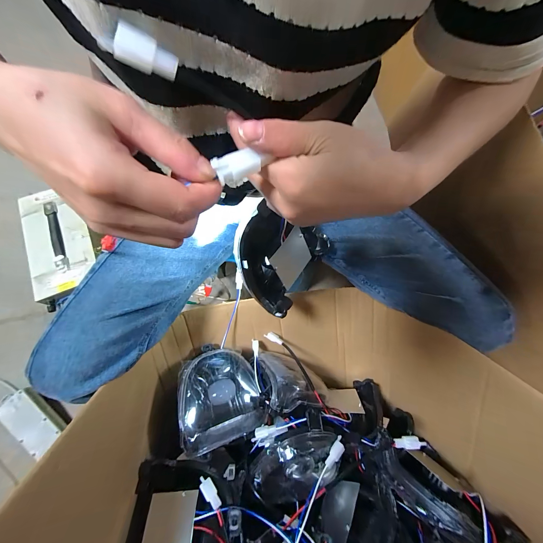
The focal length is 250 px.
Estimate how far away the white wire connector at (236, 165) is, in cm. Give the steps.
Opposite edges: (216, 174), (262, 158)
True size ≈ 2.8 cm
Apparent size = √((262 − 216)² + (174 − 158)²) = 49 px
Distance = focal length × true size ÷ apparent size = 250 × 2.8 ÷ 49 = 14.3 cm
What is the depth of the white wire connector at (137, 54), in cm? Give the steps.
Opposite edges: (99, 37), (174, 80)
True size ≈ 4.7 cm
Apparent size = √((174 − 99)² + (80 − 37)²) = 86 px
Distance = focal length × true size ÷ apparent size = 250 × 4.7 ÷ 86 = 13.7 cm
